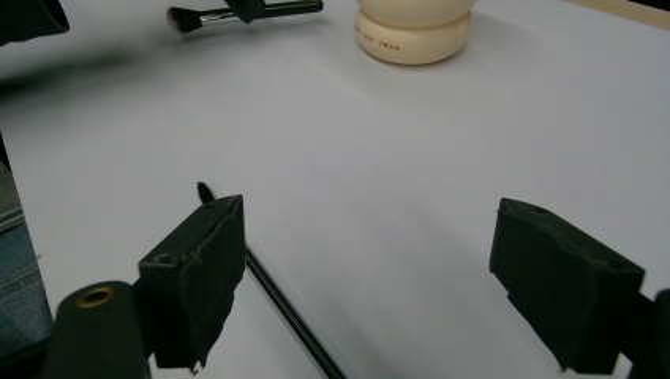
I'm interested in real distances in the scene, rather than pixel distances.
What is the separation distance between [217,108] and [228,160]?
0.063m

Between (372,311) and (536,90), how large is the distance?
21.5cm

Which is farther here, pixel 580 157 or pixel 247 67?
pixel 247 67

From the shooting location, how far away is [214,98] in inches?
11.31

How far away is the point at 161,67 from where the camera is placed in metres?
0.326

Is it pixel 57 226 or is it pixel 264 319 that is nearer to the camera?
pixel 264 319

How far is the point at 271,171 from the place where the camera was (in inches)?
9.04

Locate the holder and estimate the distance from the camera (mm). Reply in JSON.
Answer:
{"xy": [413, 27], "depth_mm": 266}

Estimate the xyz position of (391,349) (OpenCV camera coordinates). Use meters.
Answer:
(0.025, 0.072, 0.154)

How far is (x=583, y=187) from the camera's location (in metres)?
0.202

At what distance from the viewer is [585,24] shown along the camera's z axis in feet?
1.054

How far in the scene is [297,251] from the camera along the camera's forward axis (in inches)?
7.47

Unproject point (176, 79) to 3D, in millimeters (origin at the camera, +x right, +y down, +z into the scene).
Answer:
(-144, -100, 310)

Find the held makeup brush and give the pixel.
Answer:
[237, 13]

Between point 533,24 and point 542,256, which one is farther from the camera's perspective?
point 533,24

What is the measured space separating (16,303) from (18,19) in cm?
22.8

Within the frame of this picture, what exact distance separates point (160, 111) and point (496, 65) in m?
0.283

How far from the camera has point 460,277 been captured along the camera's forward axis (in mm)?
173

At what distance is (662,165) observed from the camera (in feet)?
0.682
